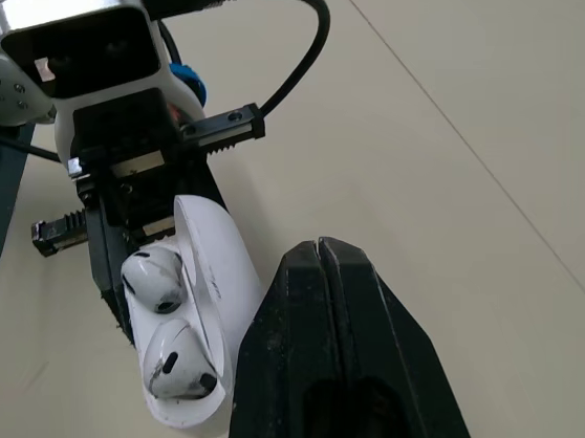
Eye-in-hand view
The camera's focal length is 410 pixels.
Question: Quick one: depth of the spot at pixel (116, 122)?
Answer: 15.1 cm

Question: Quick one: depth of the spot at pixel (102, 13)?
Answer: 10.4 cm

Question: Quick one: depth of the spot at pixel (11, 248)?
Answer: 31.3 cm

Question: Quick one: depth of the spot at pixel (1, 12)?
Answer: 9.8 cm

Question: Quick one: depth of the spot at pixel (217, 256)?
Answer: 9.2 cm

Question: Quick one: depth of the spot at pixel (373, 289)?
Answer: 7.1 cm

